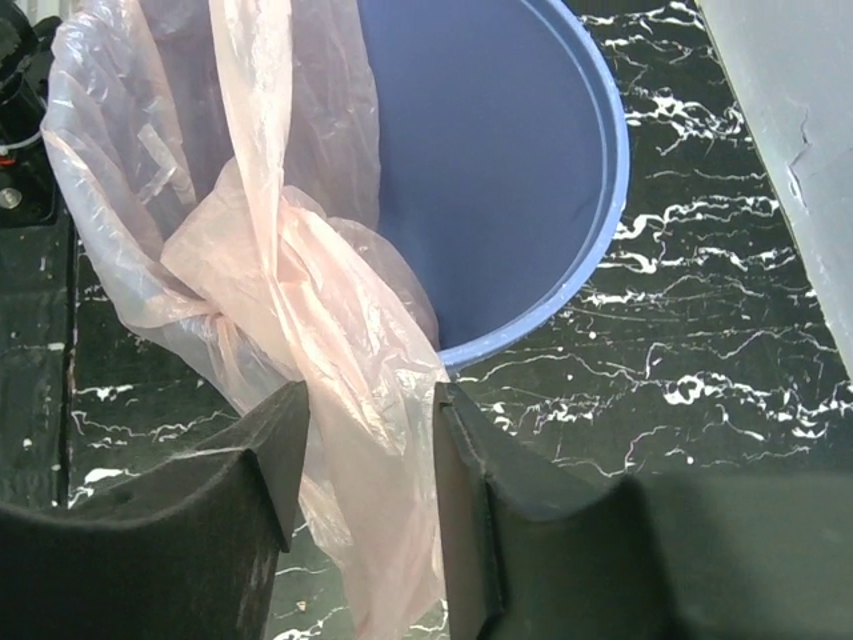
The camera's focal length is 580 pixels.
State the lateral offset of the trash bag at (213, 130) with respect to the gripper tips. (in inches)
The horizontal offset in the image from the tool tip to the trash bag at (213, 130) is 3.5 inches to the left.

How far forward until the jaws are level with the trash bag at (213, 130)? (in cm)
Looking down the gripper's axis, the fingertips are behind the trash bag at (213, 130) by 20.3 centimeters.

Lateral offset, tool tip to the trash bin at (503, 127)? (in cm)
Centering the tool tip on the trash bin at (503, 127) calls for a sideways translation of 7.3 centimeters to the right.

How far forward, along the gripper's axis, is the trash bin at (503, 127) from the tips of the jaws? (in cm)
The forward distance from the fingertips along the tool axis to the trash bin at (503, 127) is 22.4 centimeters.

